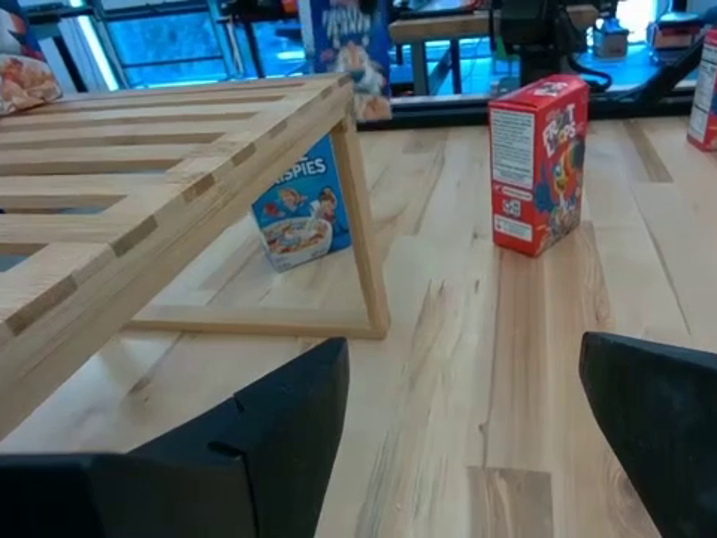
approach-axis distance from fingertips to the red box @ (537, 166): 10.7in
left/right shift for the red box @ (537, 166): 3.1in right
